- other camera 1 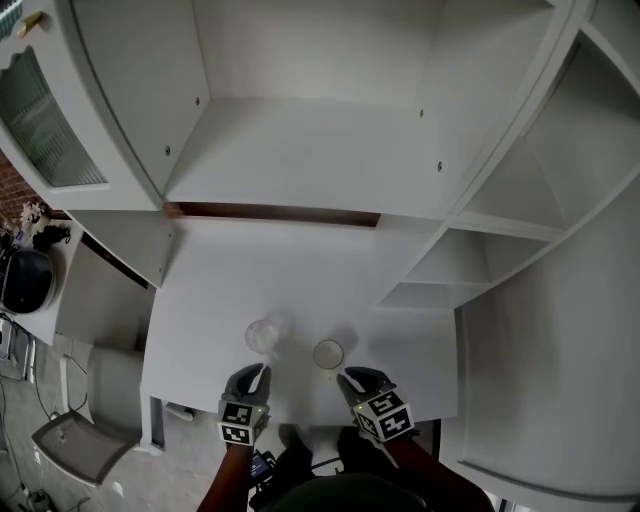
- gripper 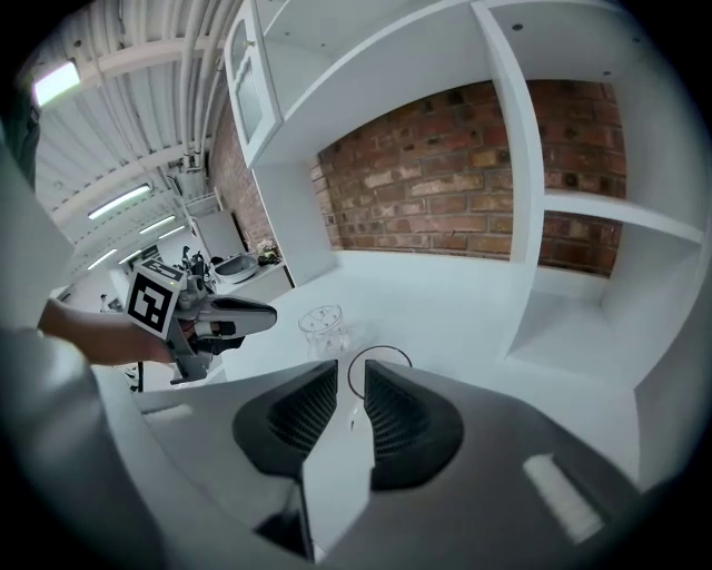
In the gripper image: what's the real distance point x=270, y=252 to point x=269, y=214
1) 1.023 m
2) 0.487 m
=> 1
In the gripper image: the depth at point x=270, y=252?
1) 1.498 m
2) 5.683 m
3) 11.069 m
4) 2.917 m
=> 1
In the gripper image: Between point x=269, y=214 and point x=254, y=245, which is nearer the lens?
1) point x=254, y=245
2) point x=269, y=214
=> 2
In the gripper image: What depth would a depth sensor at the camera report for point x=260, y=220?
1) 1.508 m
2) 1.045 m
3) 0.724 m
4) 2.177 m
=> 1
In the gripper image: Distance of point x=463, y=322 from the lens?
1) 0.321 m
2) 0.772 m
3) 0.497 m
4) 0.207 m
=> 1
